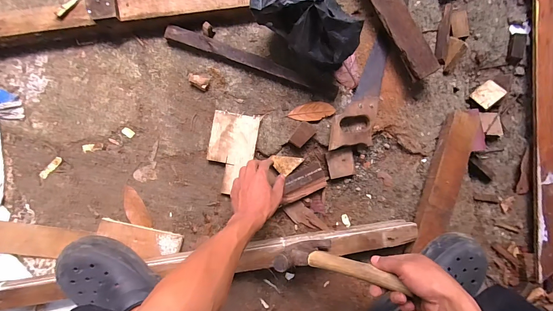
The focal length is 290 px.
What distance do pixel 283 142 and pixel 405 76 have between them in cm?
31.9

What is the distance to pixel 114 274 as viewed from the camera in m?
0.508

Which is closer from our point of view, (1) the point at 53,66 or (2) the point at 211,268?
(2) the point at 211,268

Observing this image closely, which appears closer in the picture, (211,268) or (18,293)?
(211,268)

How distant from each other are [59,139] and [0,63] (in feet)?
0.704

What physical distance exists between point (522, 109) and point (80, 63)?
101.6cm

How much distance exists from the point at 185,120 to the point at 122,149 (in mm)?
153

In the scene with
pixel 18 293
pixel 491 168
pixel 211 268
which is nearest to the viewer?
pixel 211 268

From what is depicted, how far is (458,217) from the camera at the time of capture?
2.073 feet

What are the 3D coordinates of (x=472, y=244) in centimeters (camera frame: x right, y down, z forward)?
(36.6, 16.5, 52.9)

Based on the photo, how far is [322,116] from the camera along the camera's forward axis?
2.147ft

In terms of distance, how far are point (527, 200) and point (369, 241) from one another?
38.1cm

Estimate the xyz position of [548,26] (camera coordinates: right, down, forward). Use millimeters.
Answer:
(608, -289, 630)

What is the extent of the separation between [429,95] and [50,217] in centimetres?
88.2

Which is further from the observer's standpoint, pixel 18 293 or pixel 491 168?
pixel 491 168

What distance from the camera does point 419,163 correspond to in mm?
652

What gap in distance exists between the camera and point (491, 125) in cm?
64.4

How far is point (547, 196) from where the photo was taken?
594 millimetres

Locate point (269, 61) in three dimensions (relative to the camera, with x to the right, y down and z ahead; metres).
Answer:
(-0.015, -0.210, 0.655)

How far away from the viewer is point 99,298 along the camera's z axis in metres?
0.509

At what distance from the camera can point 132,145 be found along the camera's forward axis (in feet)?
2.195

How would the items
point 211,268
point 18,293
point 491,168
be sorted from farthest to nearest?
point 491,168 > point 18,293 > point 211,268

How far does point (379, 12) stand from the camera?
0.631 meters
